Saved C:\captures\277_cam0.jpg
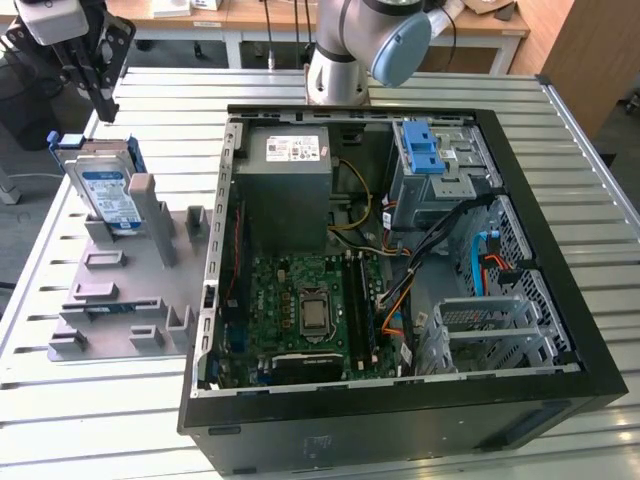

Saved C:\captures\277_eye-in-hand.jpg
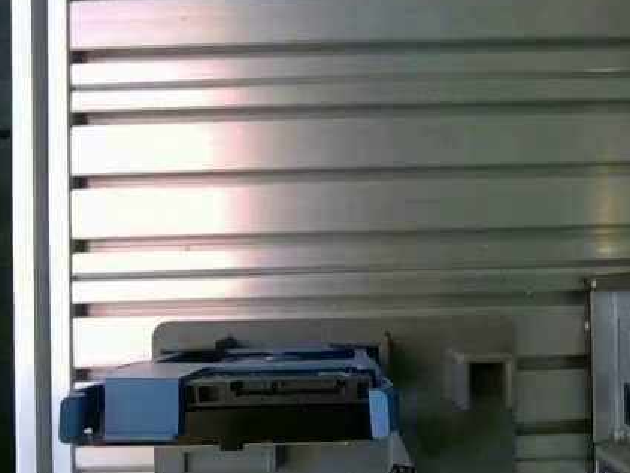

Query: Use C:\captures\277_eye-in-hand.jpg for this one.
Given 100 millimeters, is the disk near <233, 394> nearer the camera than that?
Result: no
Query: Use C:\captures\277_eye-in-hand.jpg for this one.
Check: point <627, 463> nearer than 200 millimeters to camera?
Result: no
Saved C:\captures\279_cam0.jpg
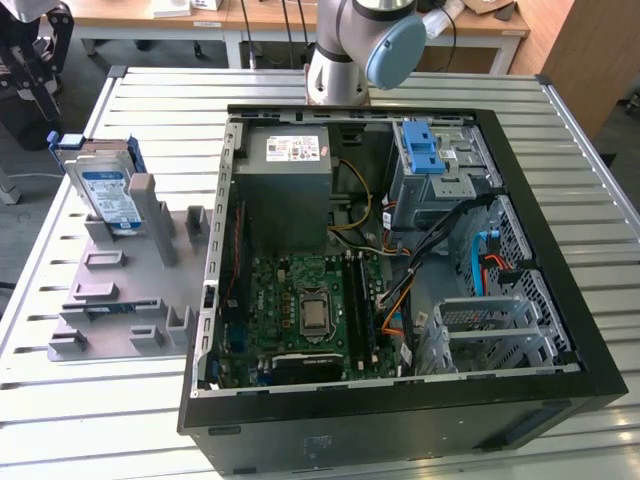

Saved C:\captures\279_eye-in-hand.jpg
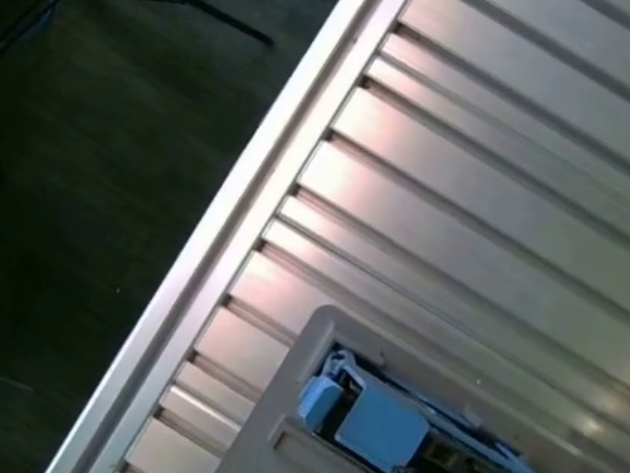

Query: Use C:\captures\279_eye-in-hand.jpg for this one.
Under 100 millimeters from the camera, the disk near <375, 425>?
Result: no
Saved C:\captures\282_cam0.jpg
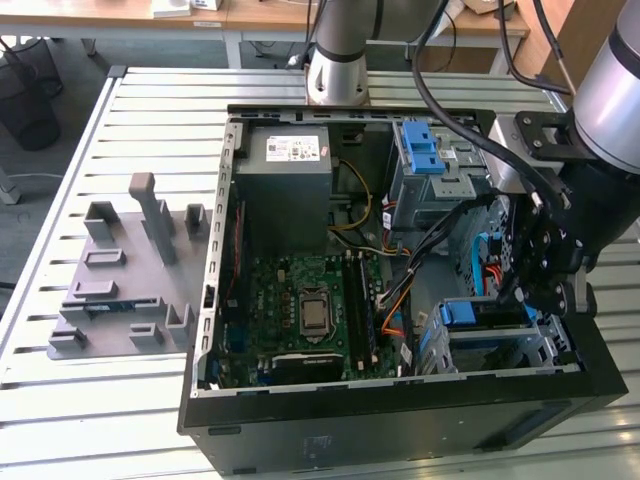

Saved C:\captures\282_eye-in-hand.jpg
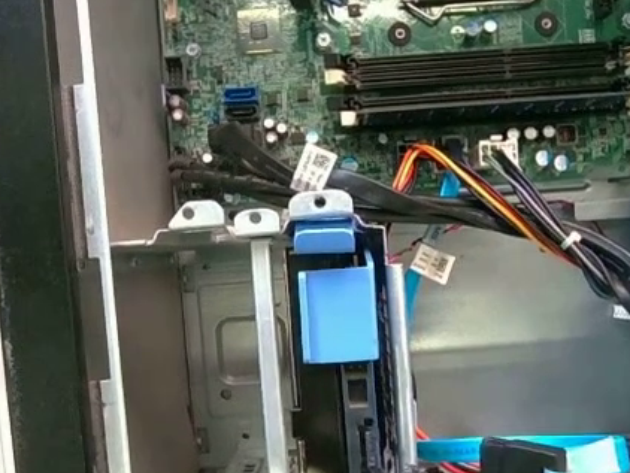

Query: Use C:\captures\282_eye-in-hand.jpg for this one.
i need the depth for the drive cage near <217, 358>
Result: ~316 millimeters
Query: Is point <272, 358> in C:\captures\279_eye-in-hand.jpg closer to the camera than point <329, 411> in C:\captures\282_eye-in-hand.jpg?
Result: no
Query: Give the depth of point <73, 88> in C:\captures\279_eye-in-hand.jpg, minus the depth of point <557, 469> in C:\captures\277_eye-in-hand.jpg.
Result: 902 millimeters
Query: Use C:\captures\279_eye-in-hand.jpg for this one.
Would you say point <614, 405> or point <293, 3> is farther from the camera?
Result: point <293, 3>
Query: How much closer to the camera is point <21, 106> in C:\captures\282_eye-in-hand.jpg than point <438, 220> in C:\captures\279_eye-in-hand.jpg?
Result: 211 millimeters
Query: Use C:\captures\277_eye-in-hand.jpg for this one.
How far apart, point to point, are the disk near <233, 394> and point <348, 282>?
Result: ~166 millimeters
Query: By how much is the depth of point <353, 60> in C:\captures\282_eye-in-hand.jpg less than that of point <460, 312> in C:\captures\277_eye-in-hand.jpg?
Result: 63 millimeters
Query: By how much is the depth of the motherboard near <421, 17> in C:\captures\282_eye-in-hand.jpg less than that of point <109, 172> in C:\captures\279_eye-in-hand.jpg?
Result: 923 millimeters
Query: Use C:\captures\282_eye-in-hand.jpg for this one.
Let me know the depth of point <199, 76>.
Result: ~306 millimeters
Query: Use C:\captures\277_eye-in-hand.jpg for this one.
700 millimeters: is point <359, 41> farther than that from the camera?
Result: no
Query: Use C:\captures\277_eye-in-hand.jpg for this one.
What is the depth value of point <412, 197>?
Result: ~365 millimeters
